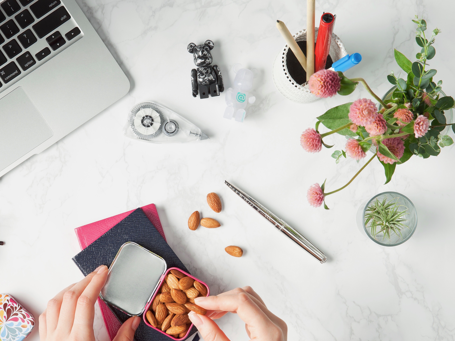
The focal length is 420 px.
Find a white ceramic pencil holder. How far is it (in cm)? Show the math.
Position in the image: (290, 82)
Edge pixels: (279, 91), (334, 34)
Size in pixels = √((334 - 279)² + (91 - 34)²) = 79 px
True size ≈ 7.3 cm
Distance from the camera = focal length · true size / size in pixels = 420 · 7.3 / 79 = 38.8 cm
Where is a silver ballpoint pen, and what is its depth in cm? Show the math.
Position in the image: (279, 225)
Edge pixels: (224, 180), (325, 260)
Size in pixels = √((325 - 224)² + (260 - 180)²) = 129 px
True size ≈ 12.7 cm
Distance from the camera = focal length · true size / size in pixels = 420 · 12.7 / 129 = 41.3 cm
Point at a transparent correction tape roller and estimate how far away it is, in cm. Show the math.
Position in the image: (160, 125)
Edge pixels: (128, 118), (208, 137)
Size in pixels = √((208 - 128)² + (137 - 118)²) = 82 px
True size ≈ 8.5 cm
Distance from the camera = focal length · true size / size in pixels = 420 · 8.5 / 82 = 43.5 cm
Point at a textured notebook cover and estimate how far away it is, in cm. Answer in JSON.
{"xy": [107, 254], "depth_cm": 42.5}
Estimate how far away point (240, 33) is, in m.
0.429
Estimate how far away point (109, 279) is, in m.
0.414
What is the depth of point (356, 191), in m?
0.420
